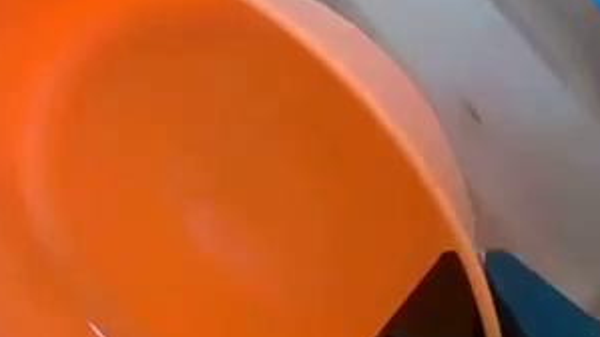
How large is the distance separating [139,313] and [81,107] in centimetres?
4.3

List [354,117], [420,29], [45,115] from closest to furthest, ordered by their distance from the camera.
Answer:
[354,117]
[45,115]
[420,29]

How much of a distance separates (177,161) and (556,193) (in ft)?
0.30

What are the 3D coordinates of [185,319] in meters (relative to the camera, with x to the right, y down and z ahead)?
(-0.022, 0.031, 0.141)

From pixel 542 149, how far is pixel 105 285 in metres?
0.11

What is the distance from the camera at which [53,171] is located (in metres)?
0.14

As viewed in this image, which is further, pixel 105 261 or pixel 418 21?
pixel 418 21

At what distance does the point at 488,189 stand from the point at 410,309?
9.3cm

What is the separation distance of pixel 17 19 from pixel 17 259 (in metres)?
0.05

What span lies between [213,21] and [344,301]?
2.22 inches

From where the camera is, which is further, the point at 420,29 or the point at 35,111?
the point at 420,29

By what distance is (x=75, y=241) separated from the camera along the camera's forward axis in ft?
0.47

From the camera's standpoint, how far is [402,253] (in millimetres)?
117

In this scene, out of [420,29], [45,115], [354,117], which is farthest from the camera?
[420,29]

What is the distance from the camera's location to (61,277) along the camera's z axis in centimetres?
14.6

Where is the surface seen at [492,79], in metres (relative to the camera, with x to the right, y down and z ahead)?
(0.050, -0.023, 0.166)

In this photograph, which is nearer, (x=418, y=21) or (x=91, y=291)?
(x=91, y=291)

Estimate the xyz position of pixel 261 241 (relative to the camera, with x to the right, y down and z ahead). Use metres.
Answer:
(-0.007, 0.014, 0.131)

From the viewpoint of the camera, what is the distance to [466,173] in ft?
0.56

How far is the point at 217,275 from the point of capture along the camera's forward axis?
0.14 m

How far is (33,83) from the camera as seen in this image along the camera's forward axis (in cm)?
13.3

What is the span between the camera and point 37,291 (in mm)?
145

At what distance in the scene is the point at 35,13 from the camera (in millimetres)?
122
